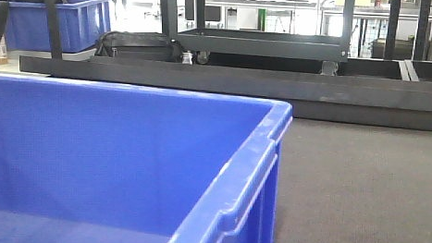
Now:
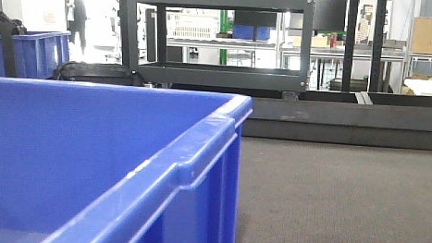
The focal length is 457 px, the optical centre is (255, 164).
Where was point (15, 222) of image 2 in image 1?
[67, 214]
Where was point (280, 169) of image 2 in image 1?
[318, 155]
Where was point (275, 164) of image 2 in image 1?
[313, 149]
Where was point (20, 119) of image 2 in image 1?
[71, 121]
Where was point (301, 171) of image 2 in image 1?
[338, 158]
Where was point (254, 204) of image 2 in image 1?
[292, 196]
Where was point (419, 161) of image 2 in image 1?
out of view
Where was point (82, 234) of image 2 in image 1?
out of view
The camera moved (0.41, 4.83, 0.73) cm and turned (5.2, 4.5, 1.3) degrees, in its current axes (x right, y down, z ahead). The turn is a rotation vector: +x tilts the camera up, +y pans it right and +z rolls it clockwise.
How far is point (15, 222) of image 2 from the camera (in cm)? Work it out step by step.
Same point in image 1: (67, 214)
Lens distortion: small
Without the rotation = (67, 214) rotated by (-5.2, -4.5, -1.3) degrees = (22, 264)
Disparity in y = 264 - 222 = 42 px
Pixels from centre = 264 - 164 = 100 px
Depth = (focal length * move down - pixels from centre * move ahead) / disparity = (457 * 4.83 - 100 * 0.73) / 42 = (2207.31 - 73) / 42 = 2134.31 / 42 = 50.8 cm
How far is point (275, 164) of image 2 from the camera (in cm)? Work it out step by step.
Same point in image 1: (313, 149)
Lens distortion: small
Without the rotation = (313, 149) rotated by (-5.2, -4.5, -1.3) degrees = (277, 190)
Disparity in y = 190 - 164 = 26 px
Pixels from centre = 190 - 164 = 26 px
Depth = (focal length * move down - pixels from centre * move ahead) / disparity = (457 * 4.83 - 26 * 0.73) / 26 = (2207.31 - 18.98) / 26 = 2188.33 / 26 = 84.2 cm
